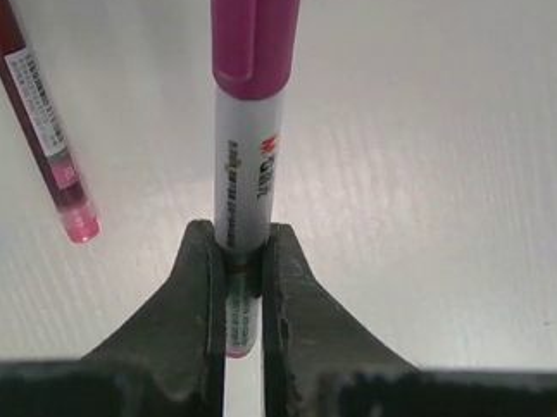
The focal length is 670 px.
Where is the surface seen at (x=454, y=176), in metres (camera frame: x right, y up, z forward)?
(0.055, 0.010, 0.212)

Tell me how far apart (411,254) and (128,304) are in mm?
93

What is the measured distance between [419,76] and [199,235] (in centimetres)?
9.4

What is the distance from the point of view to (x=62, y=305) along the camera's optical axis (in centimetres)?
21.3

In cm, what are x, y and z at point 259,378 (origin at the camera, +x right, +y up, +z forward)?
(-0.7, -5.9, 23.9)

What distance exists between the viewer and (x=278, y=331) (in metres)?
0.09

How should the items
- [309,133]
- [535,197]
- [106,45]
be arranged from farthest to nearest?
[535,197] → [309,133] → [106,45]

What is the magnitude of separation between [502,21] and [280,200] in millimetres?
83

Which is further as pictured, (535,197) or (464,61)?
(535,197)

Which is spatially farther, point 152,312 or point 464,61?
point 464,61

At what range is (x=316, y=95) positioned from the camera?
0.632 ft

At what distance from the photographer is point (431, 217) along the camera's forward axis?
21.8cm

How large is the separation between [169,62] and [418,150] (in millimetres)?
80

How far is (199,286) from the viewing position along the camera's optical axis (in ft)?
0.34

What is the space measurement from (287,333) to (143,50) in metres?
0.11

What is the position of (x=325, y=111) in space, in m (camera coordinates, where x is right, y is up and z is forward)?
(0.013, 0.029, 0.195)

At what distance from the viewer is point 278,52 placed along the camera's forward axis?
0.09 m

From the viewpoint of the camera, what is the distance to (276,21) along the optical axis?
3.17 inches

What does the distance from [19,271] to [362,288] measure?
4.33 inches

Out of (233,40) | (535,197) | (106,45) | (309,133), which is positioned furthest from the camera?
(535,197)

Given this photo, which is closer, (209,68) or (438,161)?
(209,68)

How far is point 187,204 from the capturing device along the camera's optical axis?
203 mm

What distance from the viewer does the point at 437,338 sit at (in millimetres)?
242
